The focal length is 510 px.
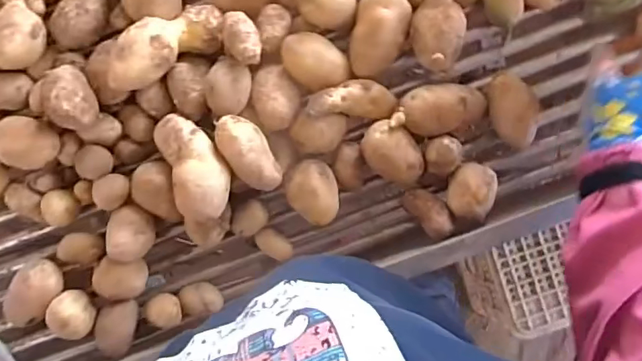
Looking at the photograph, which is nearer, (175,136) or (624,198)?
(624,198)

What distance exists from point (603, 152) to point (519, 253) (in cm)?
76.9

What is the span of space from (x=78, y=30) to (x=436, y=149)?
0.462m

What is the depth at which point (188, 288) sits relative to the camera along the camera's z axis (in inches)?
25.14

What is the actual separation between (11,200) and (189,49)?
0.290 m

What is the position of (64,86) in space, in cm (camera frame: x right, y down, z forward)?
(-28.9, -10.6, 57.3)

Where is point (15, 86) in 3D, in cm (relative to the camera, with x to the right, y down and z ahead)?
(-37.7, -11.6, 62.6)

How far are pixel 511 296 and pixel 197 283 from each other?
831 mm

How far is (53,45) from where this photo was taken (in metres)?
0.654

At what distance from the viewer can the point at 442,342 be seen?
0.329 metres

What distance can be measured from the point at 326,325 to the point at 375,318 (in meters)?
0.032

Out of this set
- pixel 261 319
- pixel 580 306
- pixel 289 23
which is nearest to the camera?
pixel 261 319

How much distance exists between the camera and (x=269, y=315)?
0.381 m

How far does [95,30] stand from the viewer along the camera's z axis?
2.087 ft

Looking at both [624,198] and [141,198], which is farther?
[141,198]

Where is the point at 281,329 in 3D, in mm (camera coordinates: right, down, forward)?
(-27, 103, 351)

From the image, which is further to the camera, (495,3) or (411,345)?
(495,3)

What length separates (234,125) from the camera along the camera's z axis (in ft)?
1.865

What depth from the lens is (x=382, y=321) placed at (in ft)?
1.090

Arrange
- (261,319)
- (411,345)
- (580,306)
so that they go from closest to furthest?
(411,345) → (261,319) → (580,306)

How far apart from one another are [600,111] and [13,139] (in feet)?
2.119

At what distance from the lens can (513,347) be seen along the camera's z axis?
4.826 feet

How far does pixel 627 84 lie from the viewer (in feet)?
1.643
